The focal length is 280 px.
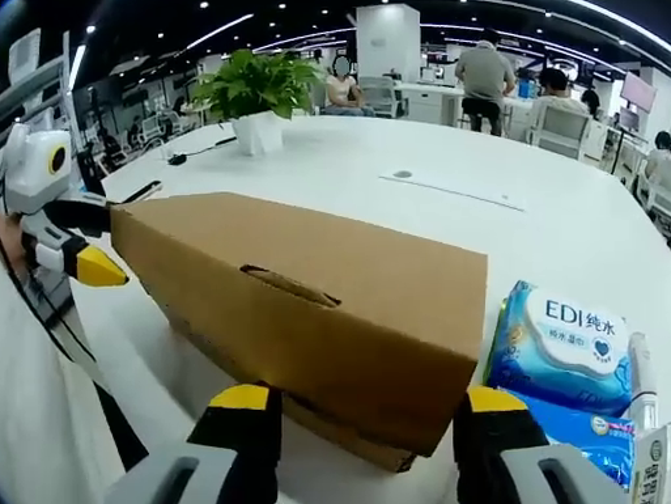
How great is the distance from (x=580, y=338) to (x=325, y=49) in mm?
6793

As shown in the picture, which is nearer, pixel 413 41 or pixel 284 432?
pixel 284 432

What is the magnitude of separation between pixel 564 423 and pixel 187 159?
3.656 ft

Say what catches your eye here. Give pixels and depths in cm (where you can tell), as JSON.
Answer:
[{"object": "white tube", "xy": [642, 396]}, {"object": "shoe box", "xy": [310, 297]}, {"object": "potted plant", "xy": [258, 83], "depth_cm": 59.7}]

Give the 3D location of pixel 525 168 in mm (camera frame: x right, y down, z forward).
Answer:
(480, -222, 562)

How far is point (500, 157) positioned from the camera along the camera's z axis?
0.62m

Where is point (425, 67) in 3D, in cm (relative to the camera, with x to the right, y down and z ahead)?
(173.9, -376.5, 445.6)

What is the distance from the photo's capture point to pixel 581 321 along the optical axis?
0.14 m

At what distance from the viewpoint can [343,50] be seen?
15.939ft

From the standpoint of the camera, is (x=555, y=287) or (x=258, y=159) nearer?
(x=555, y=287)

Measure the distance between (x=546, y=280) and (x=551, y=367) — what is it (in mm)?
178

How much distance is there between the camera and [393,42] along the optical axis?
404.1 centimetres

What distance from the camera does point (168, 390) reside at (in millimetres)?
205

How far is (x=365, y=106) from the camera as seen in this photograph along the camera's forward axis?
9.807 ft

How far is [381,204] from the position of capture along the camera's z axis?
1.423 feet

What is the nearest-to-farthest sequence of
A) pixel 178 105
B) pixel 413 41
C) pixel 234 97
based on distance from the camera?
1. pixel 234 97
2. pixel 413 41
3. pixel 178 105

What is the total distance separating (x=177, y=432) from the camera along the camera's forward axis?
17.2 cm

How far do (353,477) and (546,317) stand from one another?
0.18 metres
